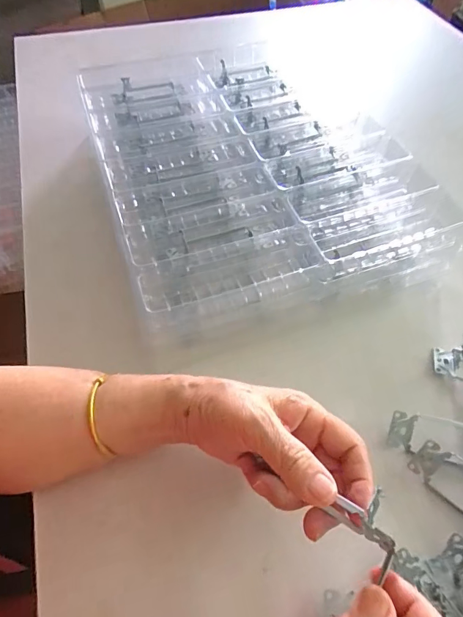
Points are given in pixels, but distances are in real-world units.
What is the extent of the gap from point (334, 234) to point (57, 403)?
0.309 m

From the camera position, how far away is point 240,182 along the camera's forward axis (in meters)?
0.452

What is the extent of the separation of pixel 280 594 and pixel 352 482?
0.367 ft

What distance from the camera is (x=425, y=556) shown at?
0.316 m

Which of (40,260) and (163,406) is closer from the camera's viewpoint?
(163,406)

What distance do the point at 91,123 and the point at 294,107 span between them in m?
0.273

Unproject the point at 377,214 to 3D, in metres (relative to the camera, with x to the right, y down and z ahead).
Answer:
(0.157, -0.101, 0.419)

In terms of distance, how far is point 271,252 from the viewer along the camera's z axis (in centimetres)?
39.7

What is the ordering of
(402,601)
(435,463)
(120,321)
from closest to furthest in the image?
(402,601), (435,463), (120,321)

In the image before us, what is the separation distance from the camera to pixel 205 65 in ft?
1.838

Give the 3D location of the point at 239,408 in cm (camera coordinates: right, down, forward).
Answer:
(0.5, 6.8, 26.9)

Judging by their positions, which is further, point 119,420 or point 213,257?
point 213,257

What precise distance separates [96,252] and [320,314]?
303mm

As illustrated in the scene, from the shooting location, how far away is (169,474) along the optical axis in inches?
13.27

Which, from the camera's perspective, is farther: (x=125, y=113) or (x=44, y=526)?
(x=125, y=113)

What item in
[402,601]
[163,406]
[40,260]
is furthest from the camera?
[40,260]

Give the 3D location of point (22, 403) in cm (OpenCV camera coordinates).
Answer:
(-16.2, 7.4, 30.6)

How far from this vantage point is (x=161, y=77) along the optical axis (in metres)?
0.543

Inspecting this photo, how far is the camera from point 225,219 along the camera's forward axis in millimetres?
421

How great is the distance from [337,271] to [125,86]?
0.399m

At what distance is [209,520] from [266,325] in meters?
0.193

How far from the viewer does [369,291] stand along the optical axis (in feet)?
1.449

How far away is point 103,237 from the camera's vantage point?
51.2 centimetres
